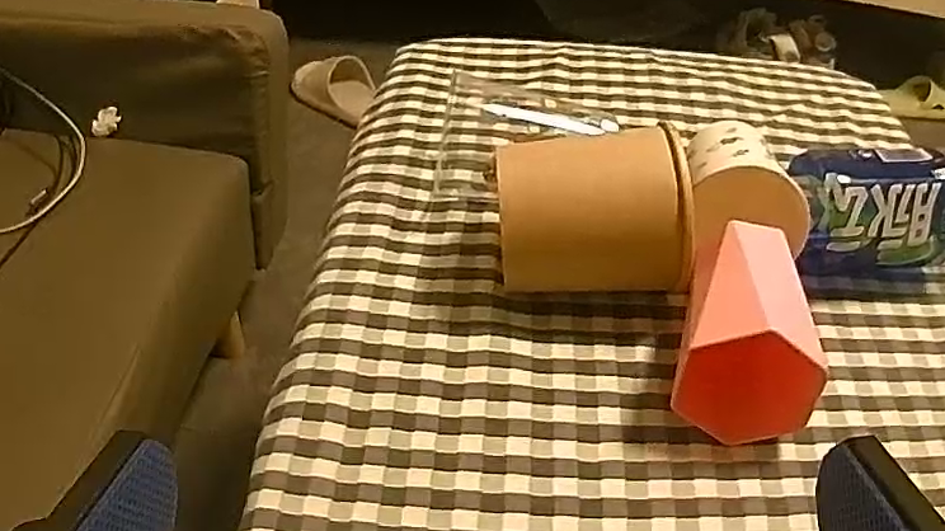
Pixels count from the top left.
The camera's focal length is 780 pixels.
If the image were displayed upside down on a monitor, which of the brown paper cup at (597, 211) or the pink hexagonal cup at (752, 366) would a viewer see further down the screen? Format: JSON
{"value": "the brown paper cup"}
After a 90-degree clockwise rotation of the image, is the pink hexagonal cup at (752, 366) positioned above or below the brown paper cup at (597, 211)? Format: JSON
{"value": "below"}
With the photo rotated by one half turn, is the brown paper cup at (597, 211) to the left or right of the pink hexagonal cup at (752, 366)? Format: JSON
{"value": "right"}
